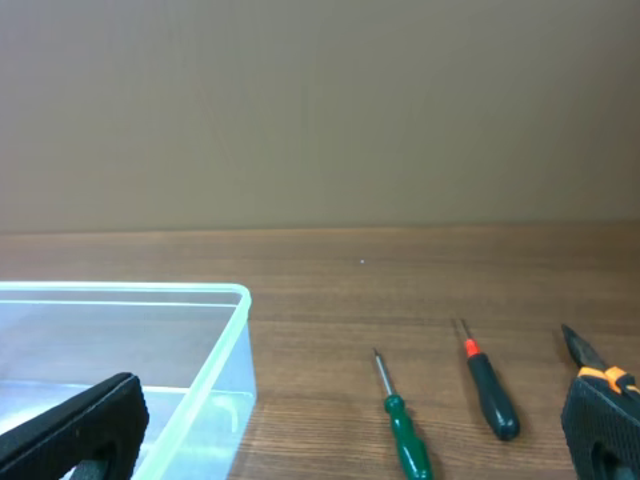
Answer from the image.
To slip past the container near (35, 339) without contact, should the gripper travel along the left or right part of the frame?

Right.

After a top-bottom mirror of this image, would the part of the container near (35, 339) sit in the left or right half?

Left.

